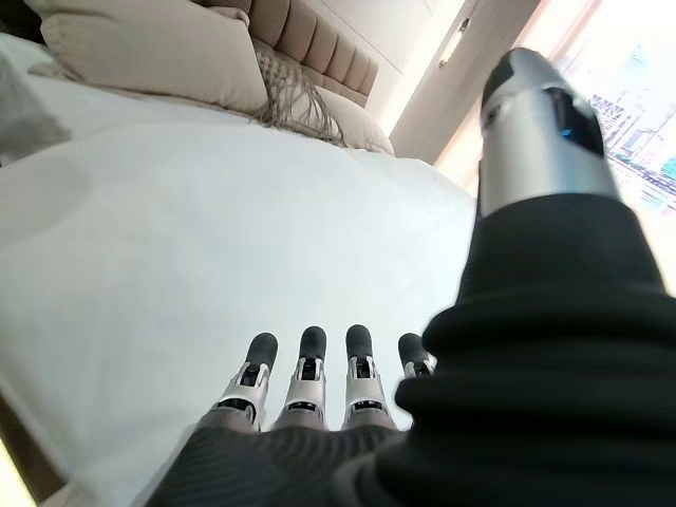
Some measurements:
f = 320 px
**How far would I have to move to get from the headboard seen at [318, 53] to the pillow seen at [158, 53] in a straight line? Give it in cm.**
I'd say 102.5 centimetres.

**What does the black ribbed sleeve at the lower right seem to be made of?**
It seems to be made of a flexible rubber-like material.

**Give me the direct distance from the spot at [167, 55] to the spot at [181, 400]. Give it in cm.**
It comes to 86.6 centimetres.

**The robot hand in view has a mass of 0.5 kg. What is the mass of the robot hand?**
The robot hand has a mass of 0.5 kg.

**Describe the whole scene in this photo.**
A robotic hand with silver and black fingers reaches over a bed with a smooth white cover. Beige pillows and a patterned one rest against a padded brown headboard. Bright light comes in from a window on the right, with city buildings visible outside.

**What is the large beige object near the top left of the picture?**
A pillow

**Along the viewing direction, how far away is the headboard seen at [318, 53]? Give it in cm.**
It's 162.2 centimetres away.

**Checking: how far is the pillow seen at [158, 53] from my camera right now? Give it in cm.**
That's 80.2 centimetres.

